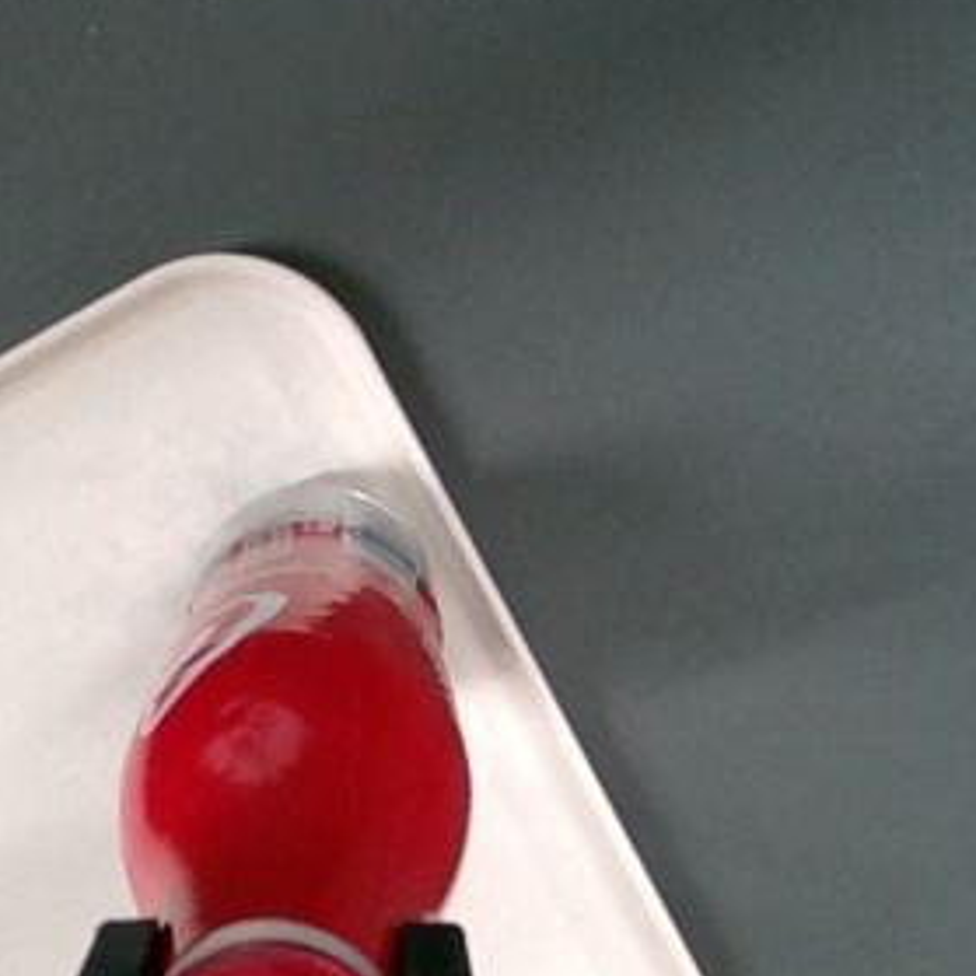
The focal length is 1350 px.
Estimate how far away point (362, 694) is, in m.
0.181
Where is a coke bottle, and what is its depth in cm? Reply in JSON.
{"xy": [288, 764], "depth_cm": 16.9}
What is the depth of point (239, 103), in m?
0.287
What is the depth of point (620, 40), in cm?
28.1
